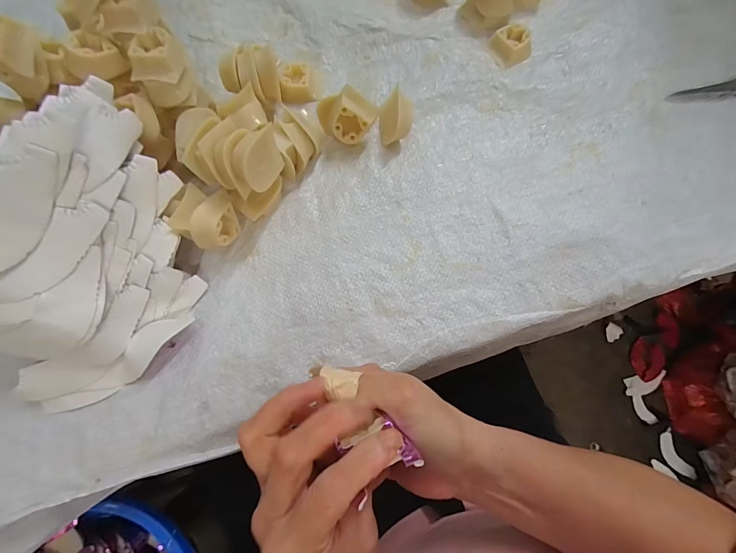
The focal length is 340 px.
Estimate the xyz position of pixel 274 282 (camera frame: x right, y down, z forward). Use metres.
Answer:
(-0.082, 0.005, 0.296)

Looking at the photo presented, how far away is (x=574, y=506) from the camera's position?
19.7 cm

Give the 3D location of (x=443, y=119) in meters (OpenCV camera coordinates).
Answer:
(0.075, -0.155, 0.334)

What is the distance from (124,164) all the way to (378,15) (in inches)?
11.62

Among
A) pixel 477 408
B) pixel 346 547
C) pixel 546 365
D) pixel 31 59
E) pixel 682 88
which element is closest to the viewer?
pixel 346 547

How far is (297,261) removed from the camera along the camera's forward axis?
0.984ft

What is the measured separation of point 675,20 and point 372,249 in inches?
15.91

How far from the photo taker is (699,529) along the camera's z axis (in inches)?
7.73

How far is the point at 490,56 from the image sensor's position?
0.349 m

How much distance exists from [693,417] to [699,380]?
0.343 ft

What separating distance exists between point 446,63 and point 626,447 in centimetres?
108.2

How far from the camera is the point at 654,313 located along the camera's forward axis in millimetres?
977

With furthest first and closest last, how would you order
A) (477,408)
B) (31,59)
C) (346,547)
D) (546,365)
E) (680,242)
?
(546,365), (477,408), (680,242), (31,59), (346,547)

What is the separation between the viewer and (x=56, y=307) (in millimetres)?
230

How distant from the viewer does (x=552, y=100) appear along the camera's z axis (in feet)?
1.093

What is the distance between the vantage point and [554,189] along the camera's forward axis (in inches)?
12.37

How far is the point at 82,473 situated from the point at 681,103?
2.030 feet

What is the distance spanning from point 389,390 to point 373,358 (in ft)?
0.291

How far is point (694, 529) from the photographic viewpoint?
19.5 cm

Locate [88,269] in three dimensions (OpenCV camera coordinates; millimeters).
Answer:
(-197, -5, 238)

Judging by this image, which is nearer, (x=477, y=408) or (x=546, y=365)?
(x=477, y=408)

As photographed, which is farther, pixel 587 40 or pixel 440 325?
pixel 587 40

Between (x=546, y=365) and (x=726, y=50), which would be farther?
(x=546, y=365)
